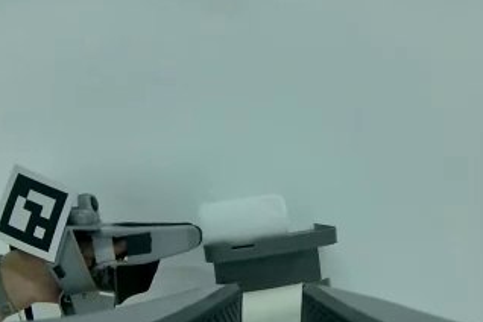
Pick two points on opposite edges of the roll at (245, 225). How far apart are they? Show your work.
Actual size ≈ 5.6 cm
Opposite edges: (242, 197), (248, 242)
Size in pixels = √((248 - 242)² + (242 - 197)²) = 45 px
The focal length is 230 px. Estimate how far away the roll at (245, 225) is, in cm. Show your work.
Depth = focal length × actual size / size in pixels = 230 × 5.6 / 45 = 28.6 cm
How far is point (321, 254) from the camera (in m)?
0.37
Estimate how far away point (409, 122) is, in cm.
44.3
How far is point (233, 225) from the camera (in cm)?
26.6
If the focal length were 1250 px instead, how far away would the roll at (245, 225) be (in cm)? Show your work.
Depth = focal length × actual size / size in pixels = 1250 × 5.6 / 45 = 155.6 cm
